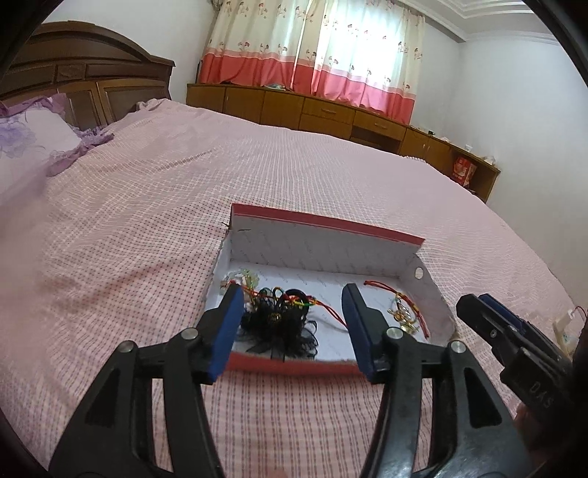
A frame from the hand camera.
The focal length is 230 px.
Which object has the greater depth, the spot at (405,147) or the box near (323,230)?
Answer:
the spot at (405,147)
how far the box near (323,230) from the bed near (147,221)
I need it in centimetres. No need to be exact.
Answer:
27 centimeters
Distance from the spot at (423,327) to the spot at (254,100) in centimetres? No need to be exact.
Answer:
215 centimeters
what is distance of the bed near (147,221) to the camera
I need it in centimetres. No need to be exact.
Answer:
30 centimeters
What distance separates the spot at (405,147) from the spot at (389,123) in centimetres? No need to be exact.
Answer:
32 centimeters
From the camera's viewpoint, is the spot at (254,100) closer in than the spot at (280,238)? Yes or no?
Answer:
no
